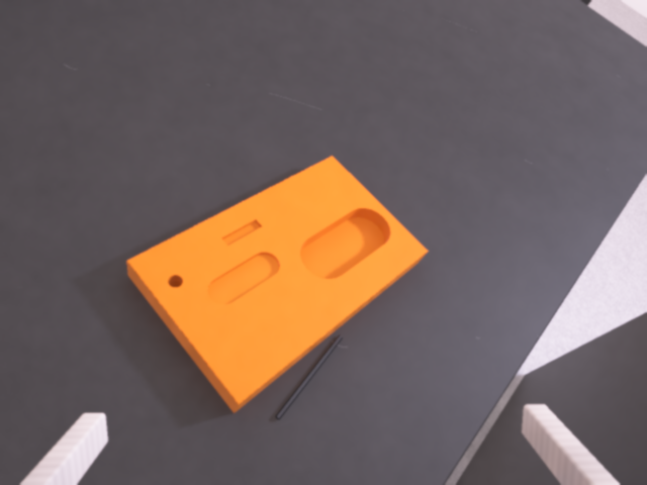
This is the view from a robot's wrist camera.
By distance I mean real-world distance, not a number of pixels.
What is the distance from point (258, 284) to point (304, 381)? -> 0.079 m
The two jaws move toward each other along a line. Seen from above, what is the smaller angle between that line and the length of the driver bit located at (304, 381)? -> 53°
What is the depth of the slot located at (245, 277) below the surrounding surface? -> 0.004 m
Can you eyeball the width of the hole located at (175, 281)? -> 0.010 m
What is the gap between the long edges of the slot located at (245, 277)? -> 0.022 m
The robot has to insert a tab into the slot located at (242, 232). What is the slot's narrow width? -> 0.008 m
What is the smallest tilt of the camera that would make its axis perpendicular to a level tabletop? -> 38°
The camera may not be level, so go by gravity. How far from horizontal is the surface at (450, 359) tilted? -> 0°
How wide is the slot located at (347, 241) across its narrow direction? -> 0.042 m
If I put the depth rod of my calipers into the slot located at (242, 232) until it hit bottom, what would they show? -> 0.004 m
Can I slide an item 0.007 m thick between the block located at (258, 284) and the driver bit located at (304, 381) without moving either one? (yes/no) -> No
